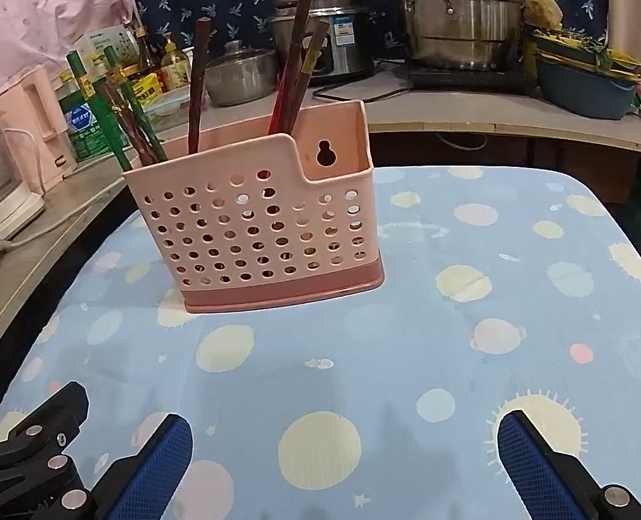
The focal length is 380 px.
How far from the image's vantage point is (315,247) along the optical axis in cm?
29.4

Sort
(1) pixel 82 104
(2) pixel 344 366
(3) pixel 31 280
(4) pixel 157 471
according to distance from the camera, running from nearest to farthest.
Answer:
(4) pixel 157 471
(2) pixel 344 366
(3) pixel 31 280
(1) pixel 82 104

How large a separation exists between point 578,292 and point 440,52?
2.029ft

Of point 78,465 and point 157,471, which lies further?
point 78,465

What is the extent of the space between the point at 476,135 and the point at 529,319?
0.446 metres

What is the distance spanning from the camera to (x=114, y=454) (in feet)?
0.748

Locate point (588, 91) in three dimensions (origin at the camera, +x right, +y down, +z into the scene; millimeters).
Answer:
(489, -342, 532)

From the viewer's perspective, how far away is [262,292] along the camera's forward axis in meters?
0.318

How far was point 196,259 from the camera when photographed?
0.990ft

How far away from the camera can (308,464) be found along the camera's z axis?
8.10 inches

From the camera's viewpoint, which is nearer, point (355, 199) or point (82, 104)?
point (355, 199)

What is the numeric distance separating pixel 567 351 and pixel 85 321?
460mm

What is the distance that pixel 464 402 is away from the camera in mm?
218

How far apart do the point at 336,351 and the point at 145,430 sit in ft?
0.522

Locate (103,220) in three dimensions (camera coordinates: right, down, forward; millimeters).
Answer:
(-343, -72, 529)

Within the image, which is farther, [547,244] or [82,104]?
[82,104]

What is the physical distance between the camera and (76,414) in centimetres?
12.9

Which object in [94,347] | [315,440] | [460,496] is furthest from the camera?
[94,347]

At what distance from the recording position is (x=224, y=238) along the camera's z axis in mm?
286

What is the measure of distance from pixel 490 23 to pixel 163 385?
808 mm

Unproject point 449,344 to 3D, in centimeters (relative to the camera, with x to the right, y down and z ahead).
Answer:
(9.2, 6.0, 25.7)

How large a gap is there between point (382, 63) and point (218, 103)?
52.0 centimetres

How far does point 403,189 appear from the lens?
44.5cm
